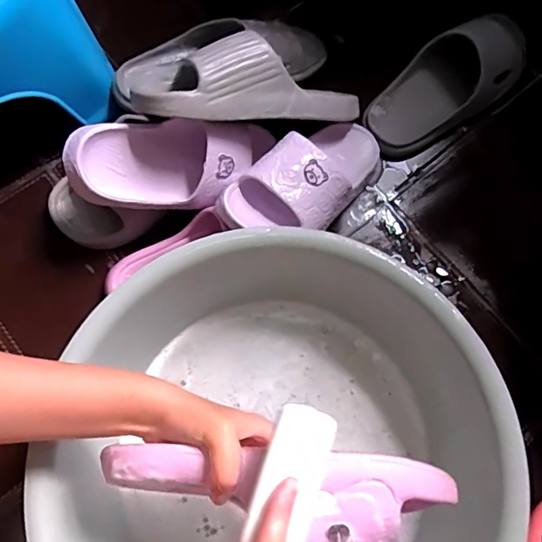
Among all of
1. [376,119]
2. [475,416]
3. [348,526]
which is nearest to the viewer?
[348,526]

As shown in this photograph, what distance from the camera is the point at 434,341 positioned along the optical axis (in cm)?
50.6

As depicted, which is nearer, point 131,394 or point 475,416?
point 131,394

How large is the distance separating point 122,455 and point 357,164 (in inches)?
16.36

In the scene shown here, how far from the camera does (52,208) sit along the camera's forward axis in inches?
22.84

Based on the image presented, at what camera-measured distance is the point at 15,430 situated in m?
0.322

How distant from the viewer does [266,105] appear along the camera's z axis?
1.692 ft

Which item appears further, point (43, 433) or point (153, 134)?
point (153, 134)

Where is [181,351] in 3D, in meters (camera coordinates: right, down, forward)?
(-0.097, 0.088, 0.530)

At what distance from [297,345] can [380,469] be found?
8.96 inches

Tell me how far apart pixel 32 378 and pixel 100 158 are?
0.818 ft

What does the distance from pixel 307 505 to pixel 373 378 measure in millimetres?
255

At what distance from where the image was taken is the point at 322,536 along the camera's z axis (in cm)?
31.0

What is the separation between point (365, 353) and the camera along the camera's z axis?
527 millimetres

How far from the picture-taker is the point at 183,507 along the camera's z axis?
1.586 feet

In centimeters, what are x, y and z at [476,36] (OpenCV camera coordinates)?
(26.1, -29.7, 61.9)

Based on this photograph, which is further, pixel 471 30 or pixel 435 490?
pixel 471 30

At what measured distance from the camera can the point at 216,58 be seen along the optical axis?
1.602 feet

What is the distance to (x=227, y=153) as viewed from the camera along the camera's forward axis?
53.2 centimetres

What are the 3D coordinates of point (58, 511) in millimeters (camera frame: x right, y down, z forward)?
(-167, 189, 384)

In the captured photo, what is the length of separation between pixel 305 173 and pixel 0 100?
32.0 centimetres

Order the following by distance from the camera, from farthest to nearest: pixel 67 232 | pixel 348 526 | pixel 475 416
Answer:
pixel 67 232
pixel 475 416
pixel 348 526

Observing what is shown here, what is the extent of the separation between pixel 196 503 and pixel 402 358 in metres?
0.256
